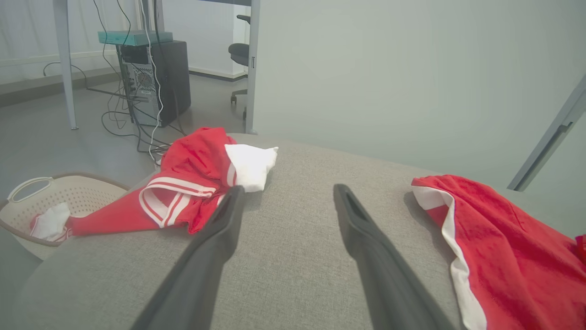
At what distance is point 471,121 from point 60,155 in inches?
68.71

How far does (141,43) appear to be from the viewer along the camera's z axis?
107.2cm

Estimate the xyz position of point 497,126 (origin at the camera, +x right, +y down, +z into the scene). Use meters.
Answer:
(0.654, -0.161, 0.696)

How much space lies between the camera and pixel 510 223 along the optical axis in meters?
0.274

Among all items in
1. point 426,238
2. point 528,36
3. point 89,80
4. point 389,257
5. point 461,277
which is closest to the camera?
point 389,257

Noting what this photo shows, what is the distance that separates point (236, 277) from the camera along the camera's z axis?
23.4cm

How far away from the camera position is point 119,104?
67.21 inches

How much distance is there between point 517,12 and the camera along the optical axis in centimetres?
55.0

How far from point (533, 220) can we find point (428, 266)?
0.598 feet

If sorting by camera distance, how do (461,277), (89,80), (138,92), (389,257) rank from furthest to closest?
(89,80) > (138,92) > (461,277) > (389,257)

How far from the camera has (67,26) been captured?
3.284 feet

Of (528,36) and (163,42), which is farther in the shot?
(163,42)

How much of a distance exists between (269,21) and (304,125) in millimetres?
356

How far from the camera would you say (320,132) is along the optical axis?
0.848 meters

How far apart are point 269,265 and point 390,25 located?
2.391 ft

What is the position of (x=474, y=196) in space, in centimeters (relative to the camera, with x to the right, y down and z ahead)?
(27.4, 3.0, 33.2)

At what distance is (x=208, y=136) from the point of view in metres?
0.300

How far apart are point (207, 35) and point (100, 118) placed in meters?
1.891

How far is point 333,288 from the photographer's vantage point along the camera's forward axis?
9.22 inches

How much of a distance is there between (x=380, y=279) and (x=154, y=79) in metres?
1.539

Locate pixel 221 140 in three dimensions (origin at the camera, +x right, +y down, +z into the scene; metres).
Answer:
(-0.096, -0.048, 0.299)

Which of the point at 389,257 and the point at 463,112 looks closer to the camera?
the point at 389,257

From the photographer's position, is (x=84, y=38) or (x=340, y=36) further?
(x=84, y=38)
